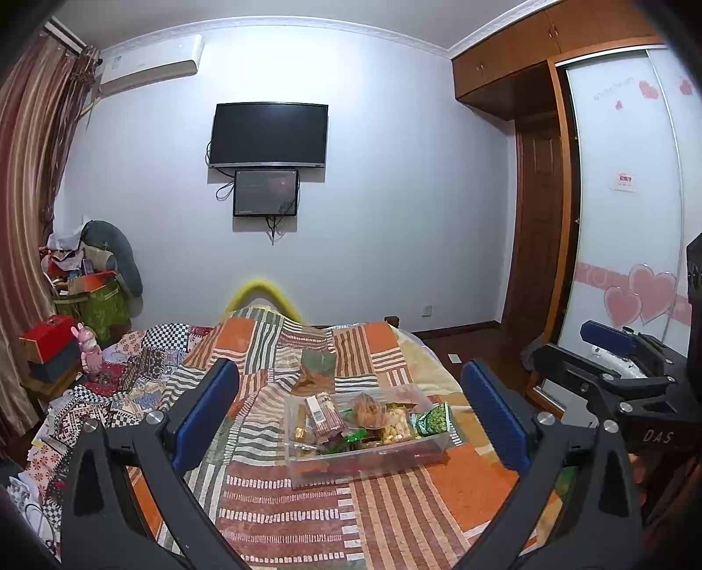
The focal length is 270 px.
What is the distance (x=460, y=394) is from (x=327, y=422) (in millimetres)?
365

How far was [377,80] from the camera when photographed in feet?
5.08

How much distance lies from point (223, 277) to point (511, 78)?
236.2 cm

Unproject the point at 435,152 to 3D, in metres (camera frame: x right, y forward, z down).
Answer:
(0.629, 1.806, -0.994)

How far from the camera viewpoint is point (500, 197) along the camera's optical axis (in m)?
2.07

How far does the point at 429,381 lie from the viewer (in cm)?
72.3

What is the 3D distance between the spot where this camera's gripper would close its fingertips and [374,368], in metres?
0.72

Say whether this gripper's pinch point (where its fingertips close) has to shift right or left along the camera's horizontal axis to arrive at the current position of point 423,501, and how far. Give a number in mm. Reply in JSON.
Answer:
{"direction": "right", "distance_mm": 101}

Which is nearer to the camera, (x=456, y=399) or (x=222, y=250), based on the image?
(x=456, y=399)

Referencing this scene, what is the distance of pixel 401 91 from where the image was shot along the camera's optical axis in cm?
161.6

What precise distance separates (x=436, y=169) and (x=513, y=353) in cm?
159.4

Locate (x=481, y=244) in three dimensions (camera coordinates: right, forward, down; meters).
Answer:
(1.122, 2.125, -0.341)

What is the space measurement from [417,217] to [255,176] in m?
1.15

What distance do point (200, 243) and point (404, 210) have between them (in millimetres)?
1406

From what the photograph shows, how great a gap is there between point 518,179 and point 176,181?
107.14 inches

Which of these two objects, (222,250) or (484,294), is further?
(484,294)

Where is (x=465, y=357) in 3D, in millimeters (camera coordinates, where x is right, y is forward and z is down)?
(857, 1855, 555)

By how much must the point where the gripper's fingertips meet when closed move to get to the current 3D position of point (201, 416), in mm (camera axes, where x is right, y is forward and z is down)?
(-53, -55, 12)

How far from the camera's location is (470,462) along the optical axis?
345 mm

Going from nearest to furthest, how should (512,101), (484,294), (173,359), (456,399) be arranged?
1. (456,399)
2. (173,359)
3. (512,101)
4. (484,294)

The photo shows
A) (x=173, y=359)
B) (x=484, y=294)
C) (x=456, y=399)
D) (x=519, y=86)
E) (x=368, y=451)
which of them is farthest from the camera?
(x=484, y=294)

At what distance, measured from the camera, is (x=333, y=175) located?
165.6cm

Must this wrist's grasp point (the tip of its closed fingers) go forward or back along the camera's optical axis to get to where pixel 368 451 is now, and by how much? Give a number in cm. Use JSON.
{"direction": "forward", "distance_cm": 19.3}

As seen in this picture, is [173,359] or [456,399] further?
[173,359]

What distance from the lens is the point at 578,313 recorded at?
100.9 cm

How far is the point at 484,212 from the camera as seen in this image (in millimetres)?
2057

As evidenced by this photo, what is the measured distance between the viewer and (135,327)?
1.47m
